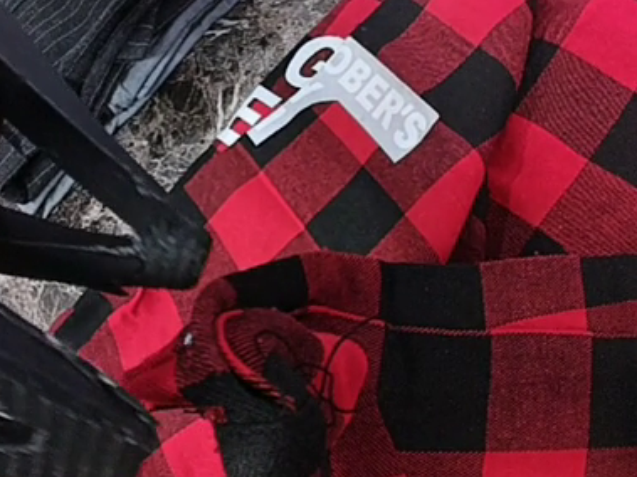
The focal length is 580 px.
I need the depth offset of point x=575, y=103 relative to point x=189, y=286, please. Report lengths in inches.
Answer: 4.2
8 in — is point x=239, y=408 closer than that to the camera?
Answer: yep
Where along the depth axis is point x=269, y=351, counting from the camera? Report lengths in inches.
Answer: 3.7
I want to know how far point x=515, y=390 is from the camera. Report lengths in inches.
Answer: 7.0
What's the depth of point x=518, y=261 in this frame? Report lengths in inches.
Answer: 7.6
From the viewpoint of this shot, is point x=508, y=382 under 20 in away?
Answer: yep
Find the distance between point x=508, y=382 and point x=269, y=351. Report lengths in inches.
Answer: 4.5
